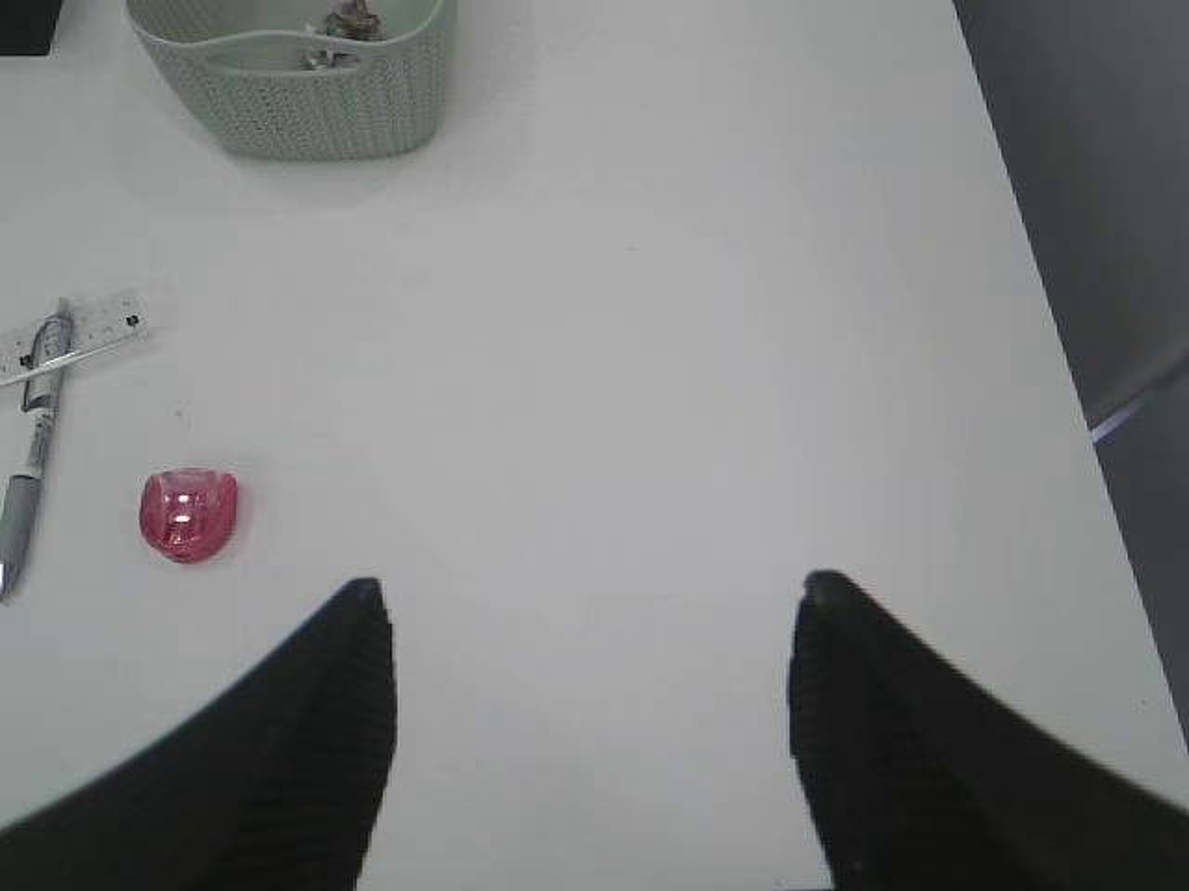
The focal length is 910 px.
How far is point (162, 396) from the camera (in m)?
0.441
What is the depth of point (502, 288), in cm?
47.7
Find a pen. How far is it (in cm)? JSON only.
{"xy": [32, 464], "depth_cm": 41.3}
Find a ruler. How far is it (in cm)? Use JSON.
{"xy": [84, 333], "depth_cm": 44.7}
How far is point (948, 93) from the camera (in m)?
0.551
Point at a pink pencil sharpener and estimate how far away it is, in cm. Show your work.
Position in the image: (188, 515)
Opposite edges: (189, 468), (189, 563)
Size in pixels = 563 - 468 = 95 px
Physical size ~ 4.2 cm
Depth = focal length * physical size / size in pixels = 910 * 4.2 / 95 = 40.2 cm
